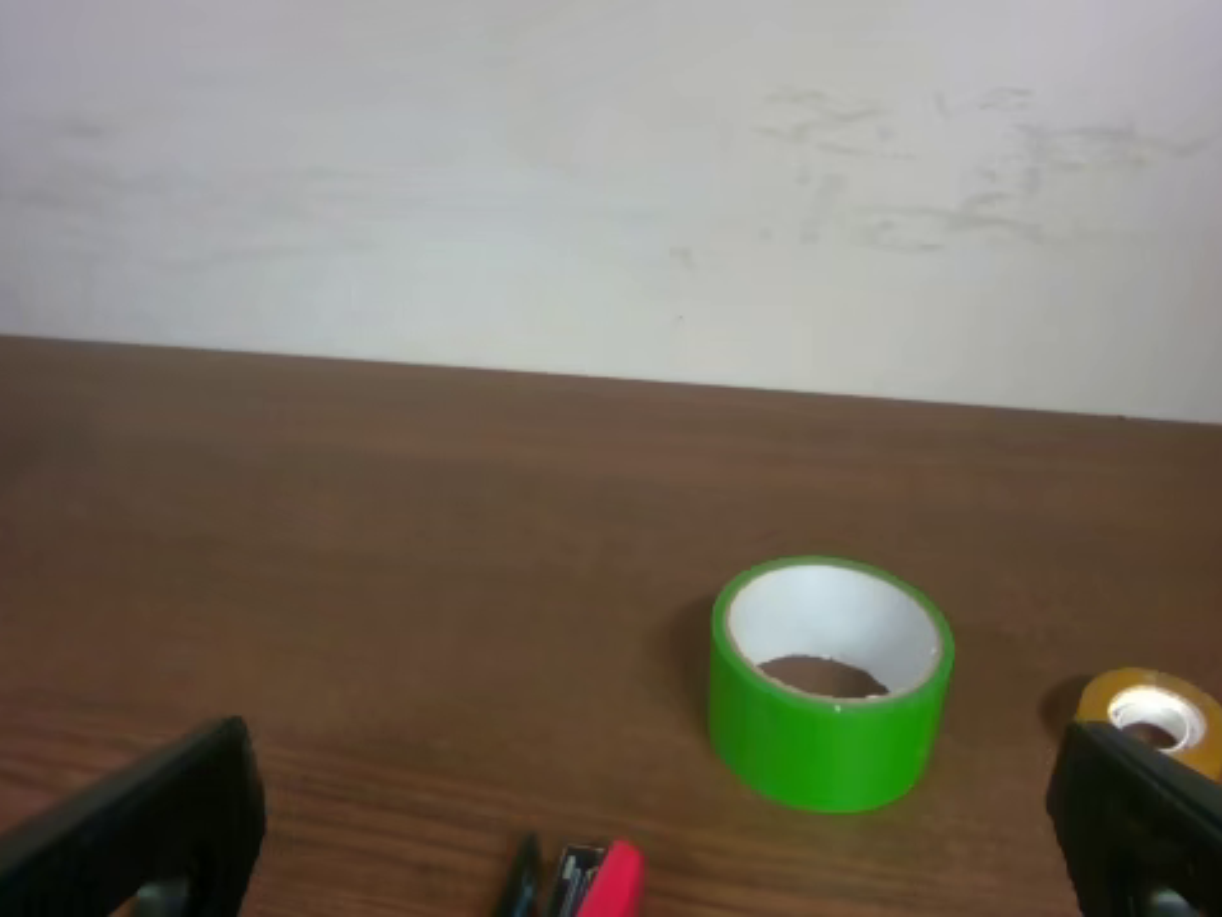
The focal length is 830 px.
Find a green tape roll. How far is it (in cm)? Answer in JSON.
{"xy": [831, 752], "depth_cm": 28.1}
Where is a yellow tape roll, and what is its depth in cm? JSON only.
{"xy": [1146, 701], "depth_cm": 32.4}
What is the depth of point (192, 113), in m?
0.604
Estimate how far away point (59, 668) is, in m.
0.356
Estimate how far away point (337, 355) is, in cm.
67.8
